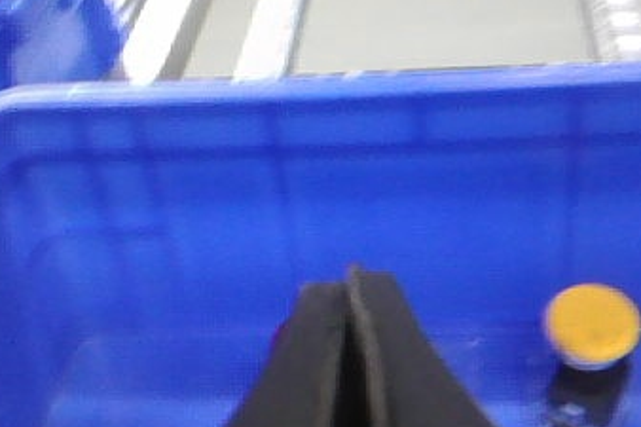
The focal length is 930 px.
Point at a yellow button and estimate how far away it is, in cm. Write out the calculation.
Location: (594, 325)
Endpoints: (560, 292), (623, 355)
Size in pixels = √((623 - 560)² + (355 - 292)²) = 89 px
True size ≈ 3.7 cm
Distance from the camera = focal length · true size / size in pixels = 930 · 3.7 / 89 = 38.7 cm
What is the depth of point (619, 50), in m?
0.721
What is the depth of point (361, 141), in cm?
43.6
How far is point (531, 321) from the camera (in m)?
0.495
